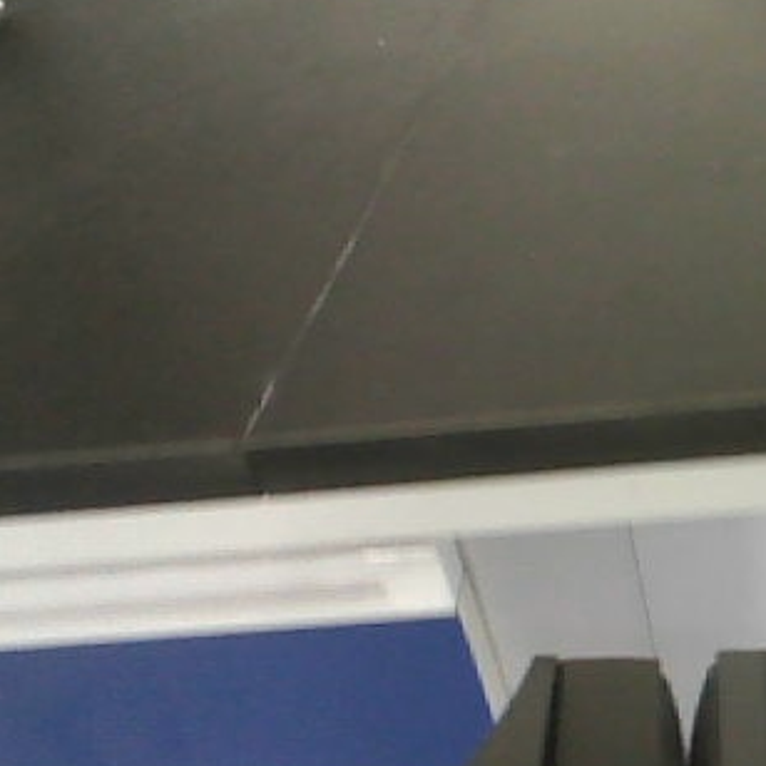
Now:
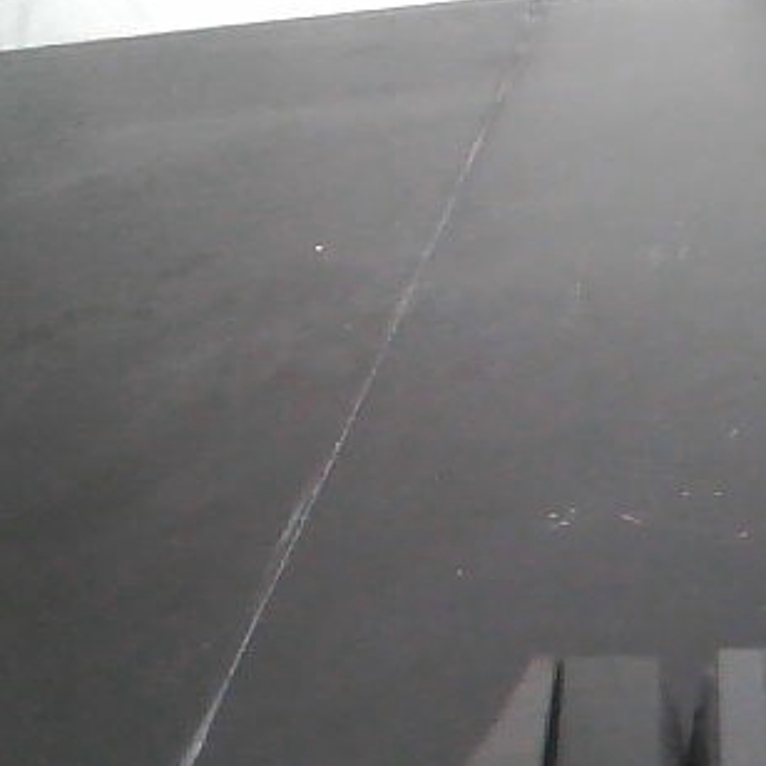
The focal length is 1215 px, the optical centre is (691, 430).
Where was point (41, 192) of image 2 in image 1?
[162, 25]
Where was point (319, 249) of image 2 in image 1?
[380, 44]
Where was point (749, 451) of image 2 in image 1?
[676, 115]
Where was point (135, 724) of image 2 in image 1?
[307, 239]
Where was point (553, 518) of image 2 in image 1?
[552, 150]
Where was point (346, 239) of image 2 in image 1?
[399, 38]
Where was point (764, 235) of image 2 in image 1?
[694, 19]
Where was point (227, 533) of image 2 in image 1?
[345, 168]
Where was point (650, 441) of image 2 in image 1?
[613, 115]
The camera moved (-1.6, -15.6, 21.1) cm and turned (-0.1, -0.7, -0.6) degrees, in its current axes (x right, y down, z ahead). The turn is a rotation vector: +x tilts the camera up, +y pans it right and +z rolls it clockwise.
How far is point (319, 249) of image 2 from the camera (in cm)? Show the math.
Match in image 1: (380, 44)
Lens distortion: small
With the camera's turn undone = (380, 44) rotated by (0.1, 0.7, 0.6) degrees = (400, 40)
Shift in y = 40 - 249 = -209 px
Pixels from centre = 40 - 430 = -390 px
Depth = (focal length * move down - pixels from centre * move ahead) / shift = (1215 * (-15.6) - (-390) * 21.1) / (-209) = (-18954 - (-8229)) / (-209) = -10725 / (-209) = 51.3 cm
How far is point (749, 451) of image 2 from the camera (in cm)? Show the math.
Match in image 1: (676, 115)
Lens distortion: small
With the camera's turn undone = (676, 115) rotated by (0.1, 0.7, 0.6) degrees = (694, 113)
Shift in y = 113 - 451 = -338 px
Pixels from centre = 113 - 430 = -317 px
Depth = (focal length * move down - pixels from centre * move ahead) / shift = (1215 * (-15.6) - (-317) * 21.1) / (-338) = (-18954 - (-6688.7)) / (-338) = -12265.3 / (-338) = 36.3 cm
